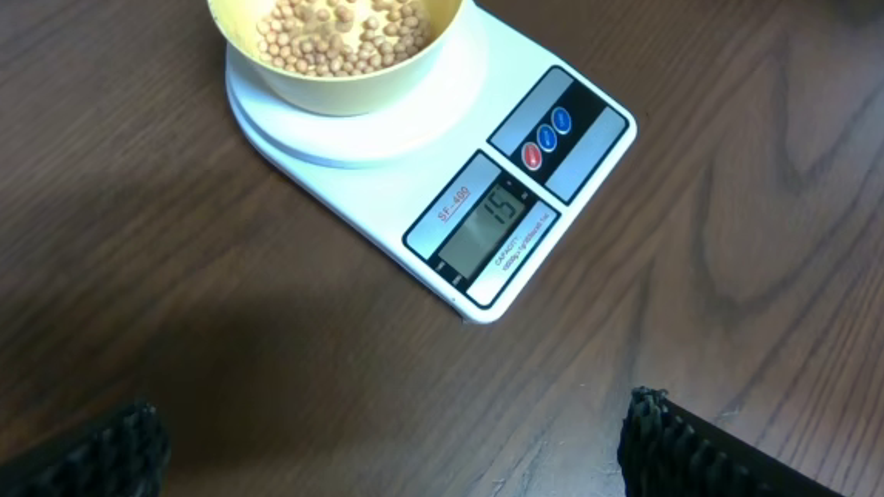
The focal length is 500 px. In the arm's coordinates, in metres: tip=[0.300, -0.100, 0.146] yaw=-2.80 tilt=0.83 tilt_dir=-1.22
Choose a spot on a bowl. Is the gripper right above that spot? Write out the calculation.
Bowl: at (360, 88)
Spot straight below the gripper: (396, 441)
Offset right in the image ≈ -0.018 m
Offset up in the image ≈ 0.141 m
Image right, in the arm's axes = (cos(yaw), sin(yaw)) = (cos(-2.80), sin(-2.80)) = (-0.942, -0.335)
Image up, in the arm's axes = (-sin(yaw), cos(yaw)) = (0.335, -0.942)
Move = offset right * image right + offset up * image up = -0.018 * (-0.942, -0.335) + 0.141 * (0.335, -0.942) = (0.064, -0.127) m
New position = tip + move = (0.300, -0.100) + (0.064, -0.127) = (0.364, -0.227) m
Length of the move = sqrt(0.064^2 + (-0.127)^2) = 0.142 m
Lined up (within 0.02 m)? 0.142 >= 0.02, so no
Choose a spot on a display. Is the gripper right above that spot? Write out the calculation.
Display: at (497, 212)
Spot straight below the gripper: (396, 441)
Offset right in the image ≈ 0.050 m
Offset up in the image ≈ 0.110 m
Image right, in the arm's axes = (cos(yaw), sin(yaw)) = (cos(-2.80), sin(-2.80)) = (-0.942, -0.335)
Image up, in the arm's axes = (-sin(yaw), cos(yaw)) = (0.335, -0.942)
Move = offset right * image right + offset up * image up = 0.050 * (-0.942, -0.335) + 0.110 * (0.335, -0.942) = (-0.010, -0.120) m
New position = tip + move = (0.300, -0.100) + (-0.010, -0.120) = (0.290, -0.220) m
Length of the move = sqrt((-0.010)^2 + (-0.120)^2) = 0.120 m
Lined up (within 0.02 m)? 0.120 >= 0.02, so no
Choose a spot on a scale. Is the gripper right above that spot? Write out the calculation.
Scale: at (460, 173)
Spot straight below the gripper: (396, 441)
Offset right in the image ≈ 0.031 m
Offset up in the image ≈ 0.130 m
Image right, in the arm's axes = (cos(yaw), sin(yaw)) = (cos(-2.80), sin(-2.80)) = (-0.942, -0.335)
Image up, in the arm's axes = (-sin(yaw), cos(yaw)) = (0.335, -0.942)
Move = offset right * image right + offset up * image up = 0.031 * (-0.942, -0.335) + 0.130 * (0.335, -0.942) = (0.014, -0.133) m
New position = tip + move = (0.300, -0.100) + (0.014, -0.133) = (0.314, -0.233) m
Length of the move = sqrt(0.014^2 + (-0.133)^2) = 0.134 m
Lined up (within 0.02 m)? 0.134 >= 0.02, so no
